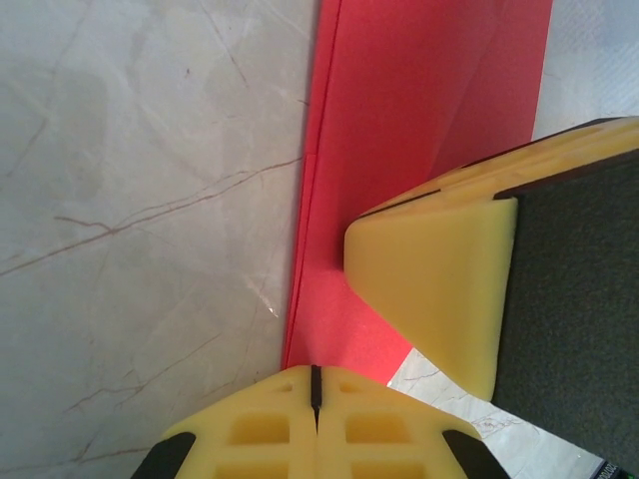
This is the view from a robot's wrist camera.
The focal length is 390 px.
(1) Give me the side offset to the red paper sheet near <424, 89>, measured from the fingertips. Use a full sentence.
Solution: The off-center distance of the red paper sheet near <424, 89> from the gripper centerline is 2.7 cm right.
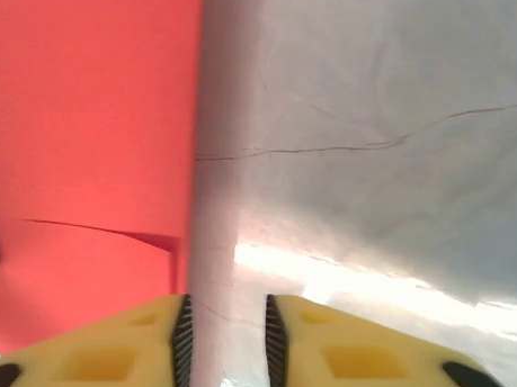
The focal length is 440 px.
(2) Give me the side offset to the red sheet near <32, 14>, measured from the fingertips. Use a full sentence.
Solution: The off-center distance of the red sheet near <32, 14> from the gripper centerline is 5.2 cm left.
